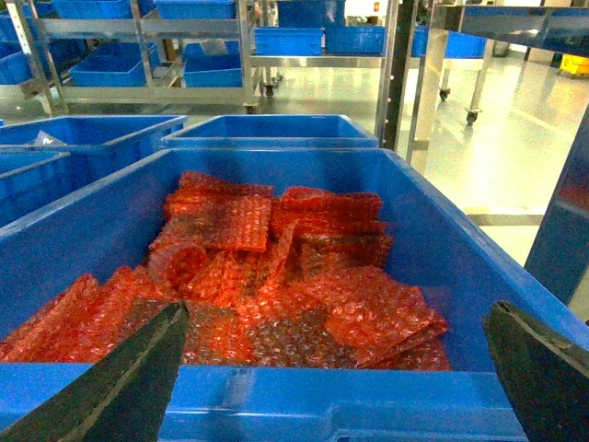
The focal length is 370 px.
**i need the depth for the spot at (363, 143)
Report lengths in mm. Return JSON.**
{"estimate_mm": 593}

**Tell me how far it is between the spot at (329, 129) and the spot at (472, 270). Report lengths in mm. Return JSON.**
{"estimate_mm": 813}

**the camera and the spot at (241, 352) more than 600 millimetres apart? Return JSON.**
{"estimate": false}

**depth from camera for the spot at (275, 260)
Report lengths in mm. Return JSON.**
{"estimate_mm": 387}

